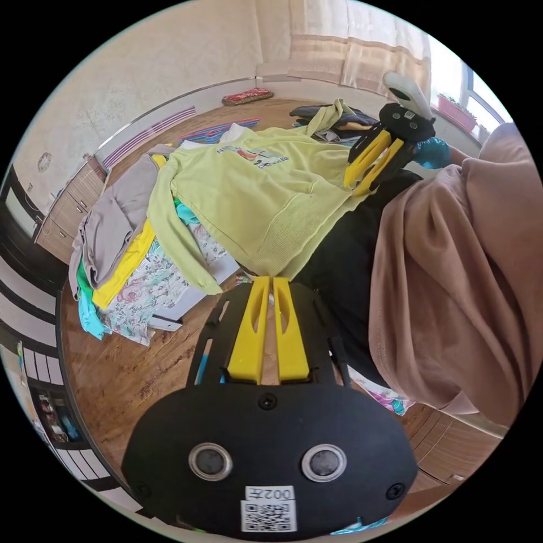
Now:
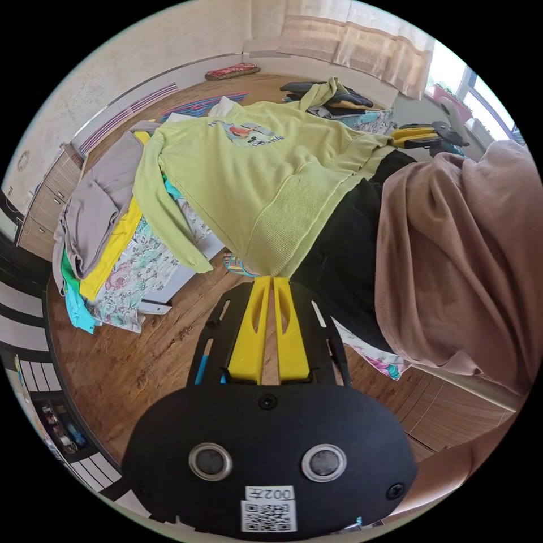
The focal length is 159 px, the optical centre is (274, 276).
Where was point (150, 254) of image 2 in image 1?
[162, 273]
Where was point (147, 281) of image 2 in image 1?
[158, 298]
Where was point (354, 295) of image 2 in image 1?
[347, 331]
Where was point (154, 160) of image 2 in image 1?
[166, 185]
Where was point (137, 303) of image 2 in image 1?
[147, 318]
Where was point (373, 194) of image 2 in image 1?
[372, 223]
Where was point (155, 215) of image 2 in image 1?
[167, 238]
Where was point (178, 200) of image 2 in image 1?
[189, 225]
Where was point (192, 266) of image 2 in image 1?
[201, 288]
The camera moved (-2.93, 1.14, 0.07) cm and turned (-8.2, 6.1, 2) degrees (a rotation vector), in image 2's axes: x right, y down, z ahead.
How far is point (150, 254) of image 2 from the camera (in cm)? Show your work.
In image 1: (162, 273)
Lens distortion: too large to triangulate
Estimated depth ≈ 37.3 cm
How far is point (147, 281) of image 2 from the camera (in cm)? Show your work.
In image 1: (158, 298)
Lens distortion: too large to triangulate
Estimated depth ≈ 42.2 cm
